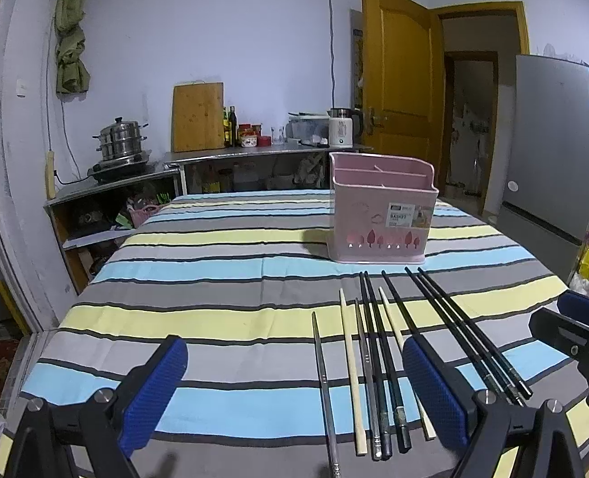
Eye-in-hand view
3D dist pixel (397,416) to pixel (181,138): 1.72m
sensor-to-pixel (504,104) distance: 2.08m
pixel (397,416) camera depth: 0.17m
